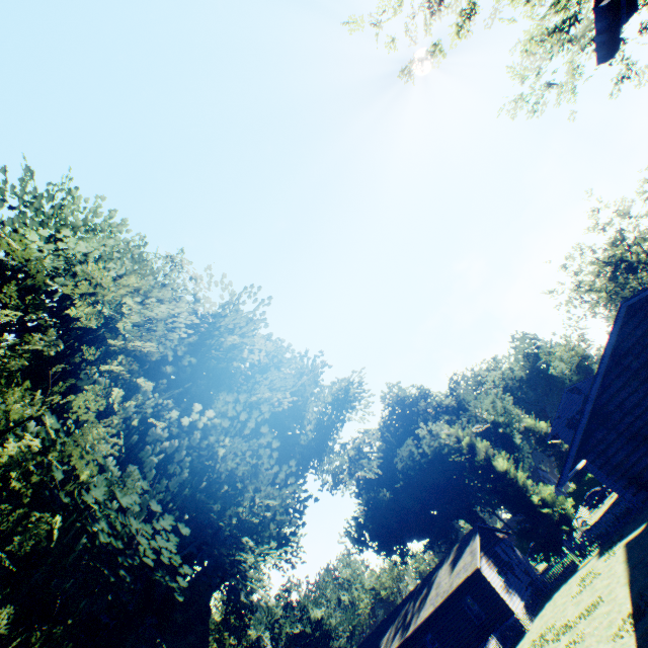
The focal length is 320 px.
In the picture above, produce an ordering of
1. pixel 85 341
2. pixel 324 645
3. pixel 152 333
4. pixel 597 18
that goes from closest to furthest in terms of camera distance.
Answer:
1. pixel 597 18
2. pixel 85 341
3. pixel 152 333
4. pixel 324 645

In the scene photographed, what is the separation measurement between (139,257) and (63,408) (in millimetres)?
10864

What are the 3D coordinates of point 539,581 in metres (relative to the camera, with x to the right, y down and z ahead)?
(18.39, 22.02, 27.69)

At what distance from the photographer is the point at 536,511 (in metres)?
32.0

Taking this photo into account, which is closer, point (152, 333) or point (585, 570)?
point (152, 333)

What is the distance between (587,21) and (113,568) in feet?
112

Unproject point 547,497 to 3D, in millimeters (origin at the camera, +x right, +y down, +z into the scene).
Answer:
(21587, 16790, 31328)

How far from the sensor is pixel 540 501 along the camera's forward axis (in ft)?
104

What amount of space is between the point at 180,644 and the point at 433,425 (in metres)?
35.2

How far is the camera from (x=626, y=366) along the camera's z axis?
11.2 meters

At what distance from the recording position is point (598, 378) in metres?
11.2

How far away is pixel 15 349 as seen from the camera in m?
8.09

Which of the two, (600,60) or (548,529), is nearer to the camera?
(600,60)

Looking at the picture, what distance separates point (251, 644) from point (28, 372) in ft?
162

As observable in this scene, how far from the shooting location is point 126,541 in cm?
1188

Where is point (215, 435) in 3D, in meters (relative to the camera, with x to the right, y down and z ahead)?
(-6.12, 6.29, 18.20)

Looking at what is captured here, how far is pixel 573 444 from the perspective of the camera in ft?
36.8

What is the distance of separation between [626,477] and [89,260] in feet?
81.6

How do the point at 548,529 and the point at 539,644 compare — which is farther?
the point at 548,529

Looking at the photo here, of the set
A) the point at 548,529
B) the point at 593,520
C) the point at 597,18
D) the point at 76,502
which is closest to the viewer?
the point at 597,18

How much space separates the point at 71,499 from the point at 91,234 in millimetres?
18066

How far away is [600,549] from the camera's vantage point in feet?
83.3

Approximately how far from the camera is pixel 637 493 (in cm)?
1033
